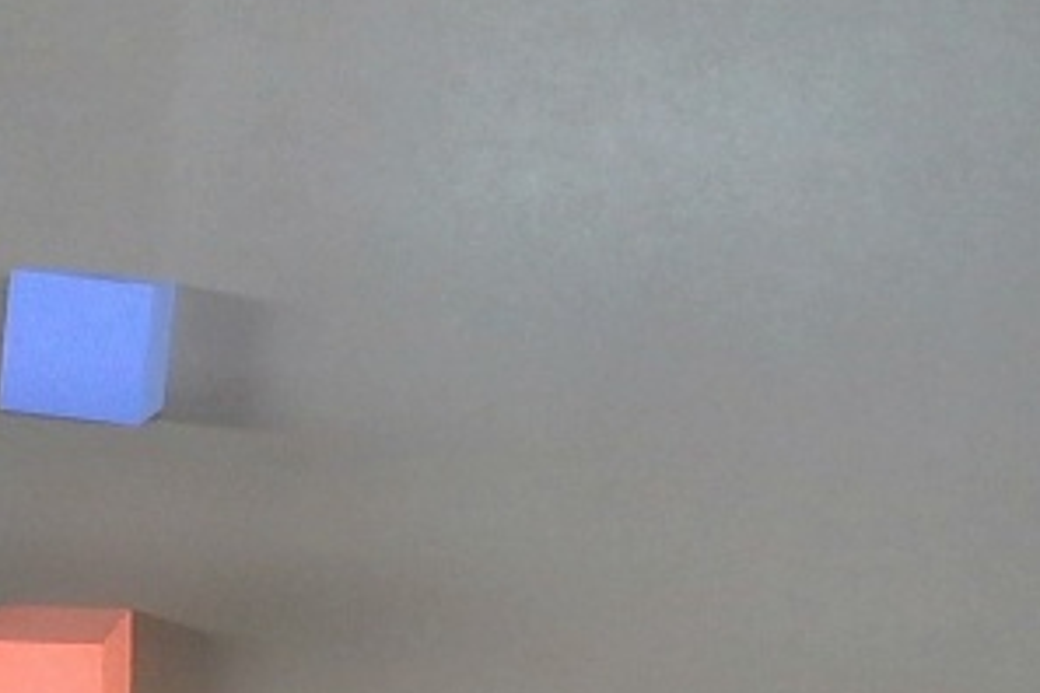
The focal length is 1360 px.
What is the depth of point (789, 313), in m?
0.631
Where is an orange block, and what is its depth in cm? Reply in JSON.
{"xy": [40, 666], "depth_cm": 58.5}
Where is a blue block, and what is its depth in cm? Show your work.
Location: (85, 334)
Edge pixels: (80, 417), (92, 278)
Size in the image = sqrt((92 - 80)^2 + (417 - 278)^2) = 140 px
Actual size ≈ 5.9 cm
Distance = focal length * actual size / size in the image = 1360 * 5.9 / 140 = 57.3 cm
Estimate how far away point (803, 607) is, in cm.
64.5
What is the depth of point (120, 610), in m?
0.639
